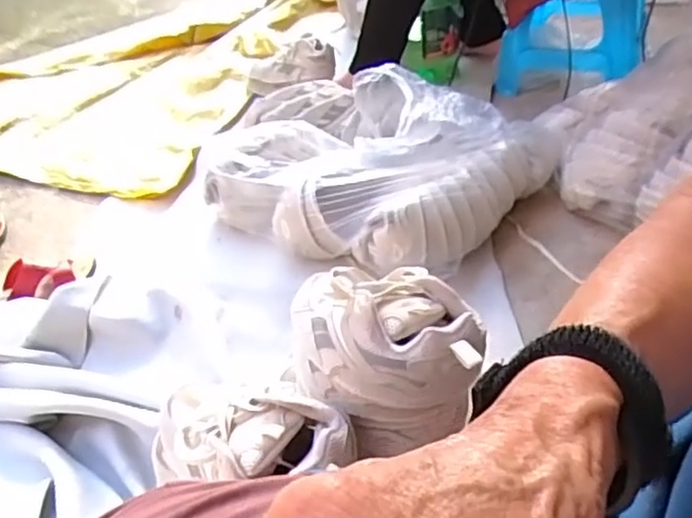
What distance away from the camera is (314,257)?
112.3 cm

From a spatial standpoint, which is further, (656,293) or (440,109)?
(440,109)

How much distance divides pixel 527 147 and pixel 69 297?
820 millimetres

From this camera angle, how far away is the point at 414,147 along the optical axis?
3.644 ft

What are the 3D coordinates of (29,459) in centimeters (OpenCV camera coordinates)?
(-40.7, 25.7, 84.7)

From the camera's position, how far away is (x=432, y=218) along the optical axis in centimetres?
102.1

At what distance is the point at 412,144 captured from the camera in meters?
1.108

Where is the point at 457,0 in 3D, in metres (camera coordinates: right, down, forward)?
(0.253, -0.586, 1.485)

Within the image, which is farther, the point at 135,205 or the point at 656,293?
the point at 135,205

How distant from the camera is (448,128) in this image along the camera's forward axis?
3.559 ft

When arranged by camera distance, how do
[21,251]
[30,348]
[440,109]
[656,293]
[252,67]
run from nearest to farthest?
[656,293], [30,348], [440,109], [21,251], [252,67]

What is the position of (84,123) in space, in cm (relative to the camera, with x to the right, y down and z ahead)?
(-68.6, -35.6, 171.6)

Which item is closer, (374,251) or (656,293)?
(656,293)

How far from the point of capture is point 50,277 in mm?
1150

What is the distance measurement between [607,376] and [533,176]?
1067 mm

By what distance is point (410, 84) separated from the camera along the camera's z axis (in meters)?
1.170

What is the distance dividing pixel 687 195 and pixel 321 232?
2.656 feet

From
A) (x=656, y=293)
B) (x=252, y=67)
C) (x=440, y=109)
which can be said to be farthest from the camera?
(x=252, y=67)

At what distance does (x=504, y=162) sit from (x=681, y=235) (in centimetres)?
91.3

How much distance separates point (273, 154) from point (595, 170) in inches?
22.84

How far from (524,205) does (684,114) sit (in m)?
0.295

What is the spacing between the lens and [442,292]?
24.75 inches

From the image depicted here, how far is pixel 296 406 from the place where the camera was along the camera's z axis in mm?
612
